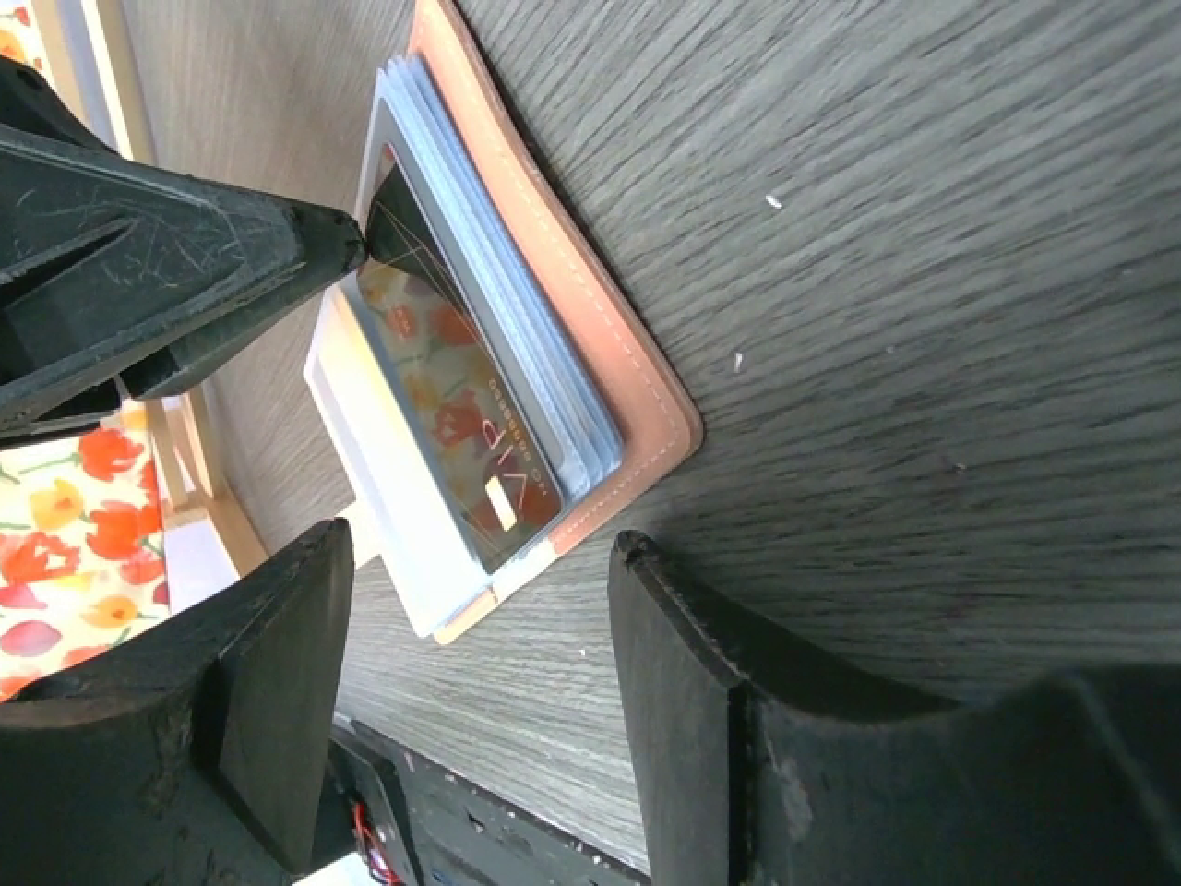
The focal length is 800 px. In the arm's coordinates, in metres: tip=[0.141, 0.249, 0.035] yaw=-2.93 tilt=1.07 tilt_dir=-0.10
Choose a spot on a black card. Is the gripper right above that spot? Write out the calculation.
Black card: pixel (460, 408)
Spot straight below the gripper: (545, 524)
Gap right in the picture ≈ -0.031 m
Gap up in the picture ≈ 0.010 m
Picture right, in the arm's axes = (cos(yaw), sin(yaw)) = (cos(-2.93), sin(-2.93)) = (-0.978, -0.210)
Picture up, in the arm's axes = (-sin(yaw), cos(yaw)) = (0.210, -0.978)
Move = gap right · picture right + gap up · picture up = -0.031 · (-0.978, -0.210) + 0.010 · (0.210, -0.978) = (0.032, -0.003) m
Target = tip + move = (0.141, 0.249) + (0.032, -0.003) = (0.173, 0.246) m
Length of the move = √(0.032² + (-0.003)²) = 0.032 m
Lined up (within 0.02 m)? 0.032 ≥ 0.02, so no
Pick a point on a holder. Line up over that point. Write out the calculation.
Holder: pixel (589, 333)
Spot straight below the gripper: (545, 524)
Gap right in the picture ≈ 0.000 m
Gap up in the picture ≈ 0.039 m
Picture right, in the arm's axes = (cos(yaw), sin(yaw)) = (cos(-2.93), sin(-2.93)) = (-0.978, -0.210)
Picture up, in the arm's axes = (-sin(yaw), cos(yaw)) = (0.210, -0.978)
Move = gap right · picture right + gap up · picture up = 0.000 · (-0.978, -0.210) + 0.039 · (0.210, -0.978) = (0.008, -0.038) m
Target = tip + move = (0.141, 0.249) + (0.008, -0.038) = (0.149, 0.211) m
Length of the move = √(0.008² + (-0.038)²) = 0.039 m
Lined up already (within 0.02 m)? 0.039 ≥ 0.02, so no
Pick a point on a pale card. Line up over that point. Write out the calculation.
Pale card: pixel (388, 501)
Spot straight below the gripper: (545, 524)
Gap right in the picture ≈ -0.071 m
Gap up in the picture ≈ -0.041 m, ignoring height (the point only appears above the landing spot because of the viewpoint)
Picture right, in the arm's axes = (cos(yaw), sin(yaw)) = (cos(-2.93), sin(-2.93)) = (-0.978, -0.210)
Picture up, in the arm's axes = (-sin(yaw), cos(yaw)) = (0.210, -0.978)
Move = gap right · picture right + gap up · picture up = -0.071 · (-0.978, -0.210) + (-0.041) · (0.210, -0.978) = (0.061, 0.055) m
Target = tip + move = (0.141, 0.249) + (0.061, 0.055) = (0.202, 0.304) m
Length of the move = √(0.061² + 0.055²) = 0.082 m
Lined up already (within 0.02 m)? 0.082 ≥ 0.02, so no
